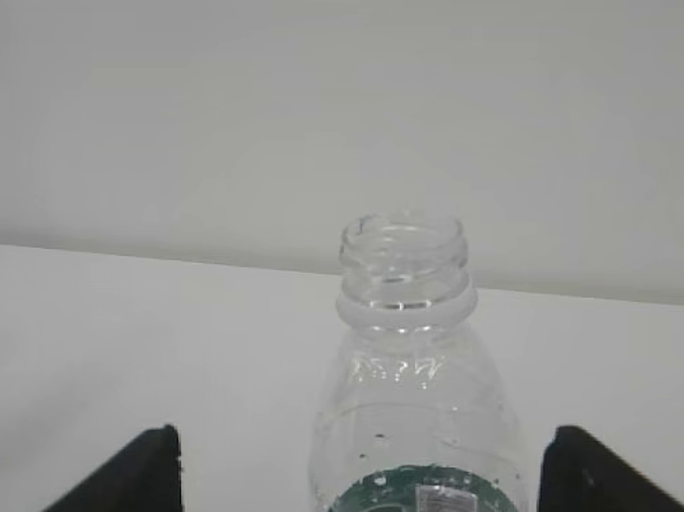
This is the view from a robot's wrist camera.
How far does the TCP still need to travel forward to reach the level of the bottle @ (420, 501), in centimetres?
About 4.7 cm.
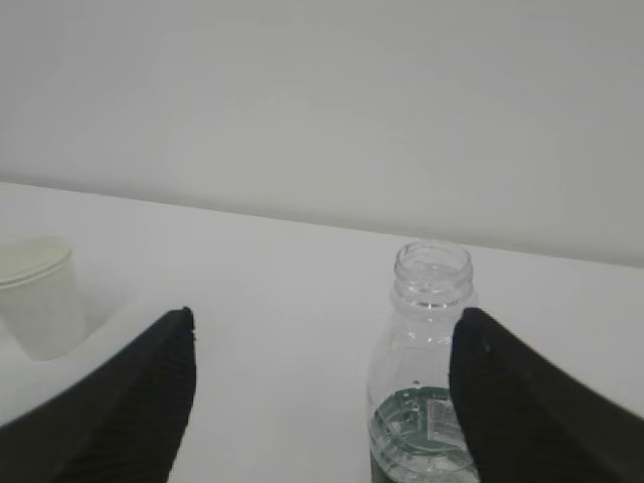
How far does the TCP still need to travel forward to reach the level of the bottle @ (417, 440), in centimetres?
About 5.0 cm.
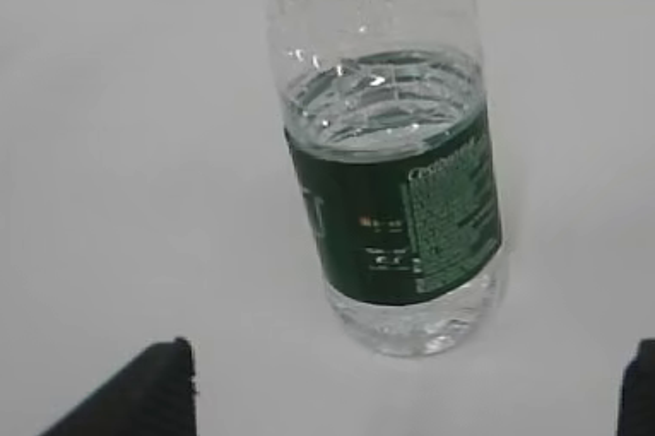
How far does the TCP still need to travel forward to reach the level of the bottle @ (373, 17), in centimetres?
About 12.0 cm.
